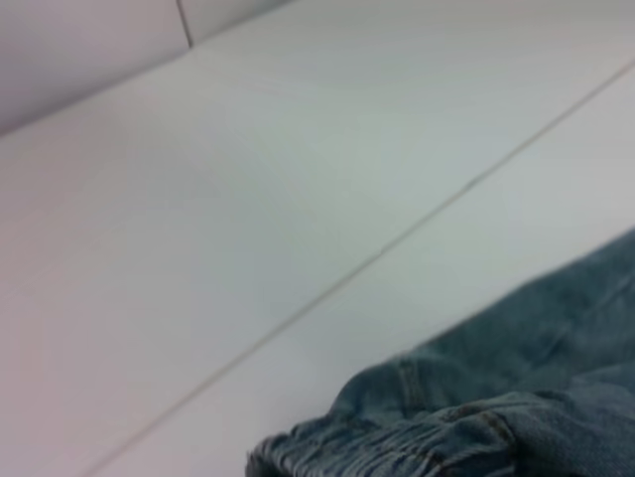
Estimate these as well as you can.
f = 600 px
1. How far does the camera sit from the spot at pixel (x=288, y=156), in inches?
It's 24.2 inches away.
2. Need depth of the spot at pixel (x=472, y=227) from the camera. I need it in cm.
Roughly 48.2 centimetres.
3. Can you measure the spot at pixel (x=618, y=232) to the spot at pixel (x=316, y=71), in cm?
approx 45.0 centimetres
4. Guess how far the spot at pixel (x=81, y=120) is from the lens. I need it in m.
About 0.768 metres.
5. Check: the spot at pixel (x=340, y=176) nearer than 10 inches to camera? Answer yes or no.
no
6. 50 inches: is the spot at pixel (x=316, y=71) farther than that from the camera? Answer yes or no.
no
